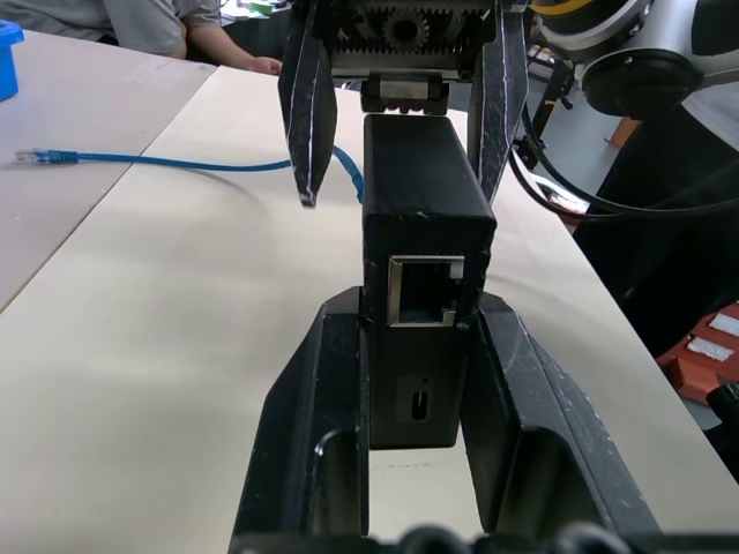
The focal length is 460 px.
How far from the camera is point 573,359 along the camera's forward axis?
28.6cm

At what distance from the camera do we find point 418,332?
0.079 m

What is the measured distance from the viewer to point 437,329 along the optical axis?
0.078 metres

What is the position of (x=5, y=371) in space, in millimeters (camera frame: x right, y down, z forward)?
(-169, 43, 209)

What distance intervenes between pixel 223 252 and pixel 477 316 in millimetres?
253

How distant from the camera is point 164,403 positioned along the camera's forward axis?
208 mm

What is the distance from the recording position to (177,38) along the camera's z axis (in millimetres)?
1001

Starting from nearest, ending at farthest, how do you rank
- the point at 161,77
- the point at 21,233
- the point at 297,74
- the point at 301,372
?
1. the point at 301,372
2. the point at 297,74
3. the point at 21,233
4. the point at 161,77

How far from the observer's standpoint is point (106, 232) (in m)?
0.299

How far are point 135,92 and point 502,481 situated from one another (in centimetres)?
56.4

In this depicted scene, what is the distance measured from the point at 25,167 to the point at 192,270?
18.0 centimetres

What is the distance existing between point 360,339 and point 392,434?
27mm

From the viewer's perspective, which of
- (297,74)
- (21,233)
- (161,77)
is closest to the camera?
(297,74)

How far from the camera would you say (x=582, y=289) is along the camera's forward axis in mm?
347

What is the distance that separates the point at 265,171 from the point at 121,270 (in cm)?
16.5

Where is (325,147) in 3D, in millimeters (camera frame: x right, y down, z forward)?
(-13, -38, 133)

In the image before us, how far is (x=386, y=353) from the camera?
0.264 feet

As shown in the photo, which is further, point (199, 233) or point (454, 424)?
point (199, 233)

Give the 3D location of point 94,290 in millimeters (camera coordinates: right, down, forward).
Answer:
(-156, 6, 257)

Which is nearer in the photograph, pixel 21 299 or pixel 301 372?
pixel 301 372

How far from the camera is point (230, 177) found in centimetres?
38.2

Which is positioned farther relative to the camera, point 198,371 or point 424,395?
point 198,371

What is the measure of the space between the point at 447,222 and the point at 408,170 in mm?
17
